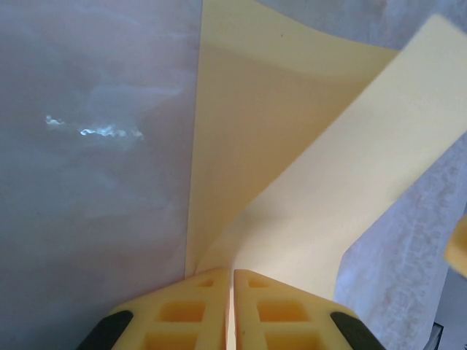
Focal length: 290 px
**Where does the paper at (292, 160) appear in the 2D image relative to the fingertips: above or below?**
Above

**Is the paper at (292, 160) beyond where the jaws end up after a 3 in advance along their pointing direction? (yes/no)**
No

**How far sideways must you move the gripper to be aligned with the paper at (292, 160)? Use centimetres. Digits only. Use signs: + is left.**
-2.2

